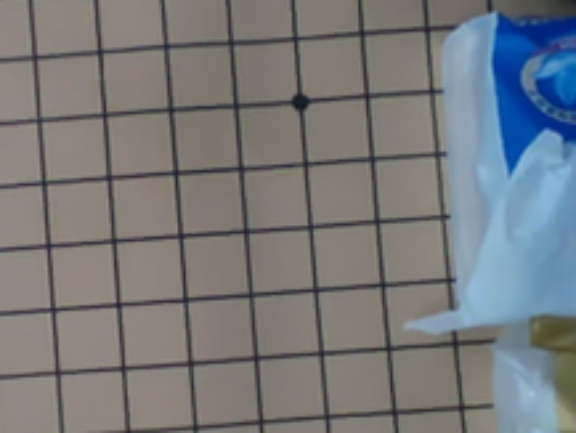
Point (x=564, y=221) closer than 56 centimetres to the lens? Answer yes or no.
yes
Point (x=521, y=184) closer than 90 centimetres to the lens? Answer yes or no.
yes
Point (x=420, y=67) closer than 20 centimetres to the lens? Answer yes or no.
no
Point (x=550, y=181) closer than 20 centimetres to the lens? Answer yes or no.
no
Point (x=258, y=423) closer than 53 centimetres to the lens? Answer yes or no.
yes
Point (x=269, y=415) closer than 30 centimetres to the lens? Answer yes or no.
no
